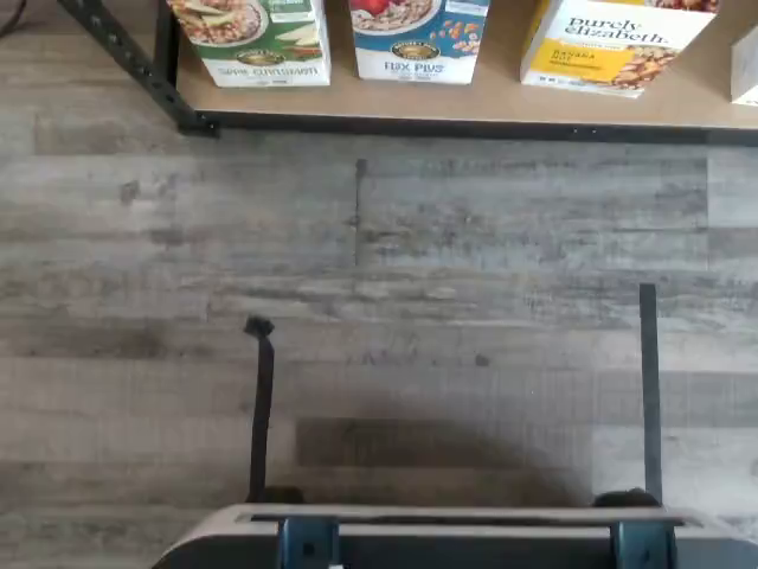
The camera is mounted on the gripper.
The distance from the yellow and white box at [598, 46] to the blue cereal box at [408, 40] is 18 centimeters.
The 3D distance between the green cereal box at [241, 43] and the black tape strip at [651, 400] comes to 60 centimeters.
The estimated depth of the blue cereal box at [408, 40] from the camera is 70 centimeters.
